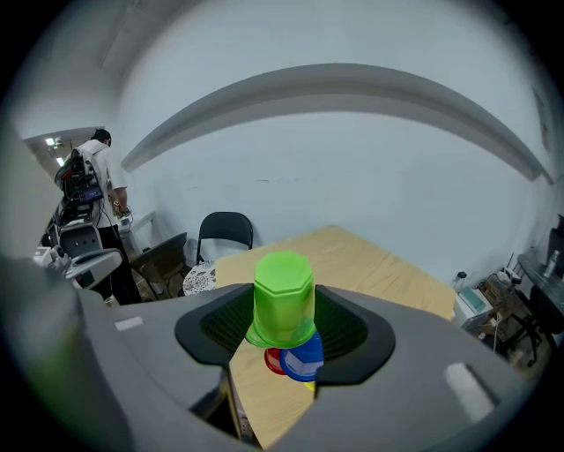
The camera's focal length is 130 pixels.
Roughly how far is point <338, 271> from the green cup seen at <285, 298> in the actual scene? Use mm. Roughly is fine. Approx. 346 mm.
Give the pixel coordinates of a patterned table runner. The camera can't see the patterned table runner from here.
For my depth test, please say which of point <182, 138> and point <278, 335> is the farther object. Point <182, 138>.
